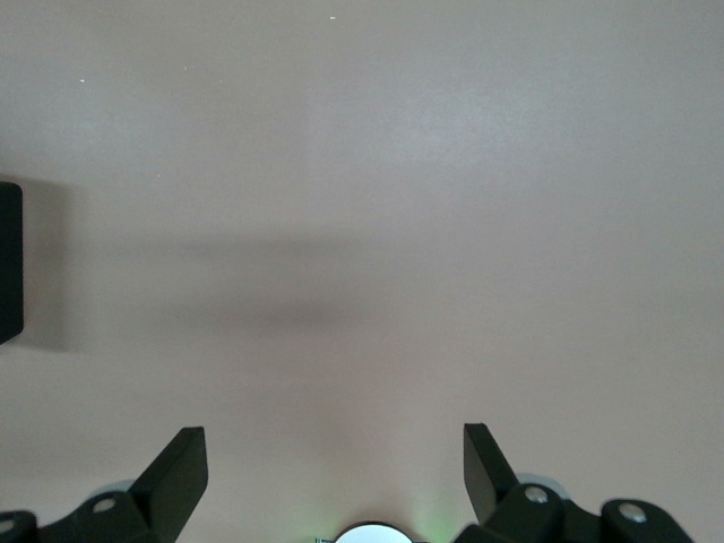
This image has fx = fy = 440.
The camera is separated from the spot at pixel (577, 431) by 26 inches.
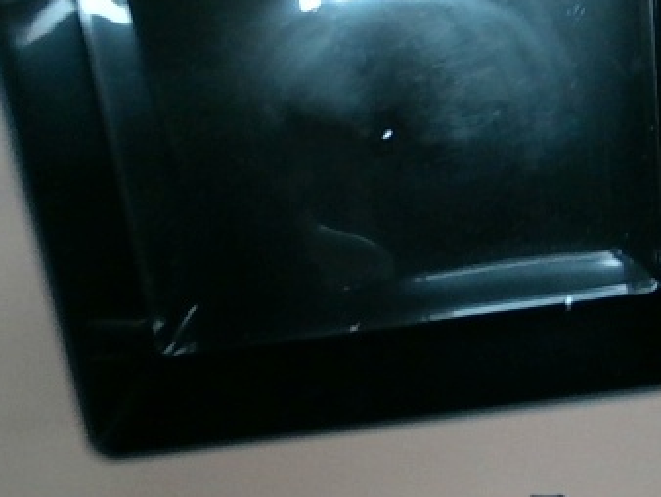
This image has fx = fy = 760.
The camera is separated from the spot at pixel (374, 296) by 18 inches.
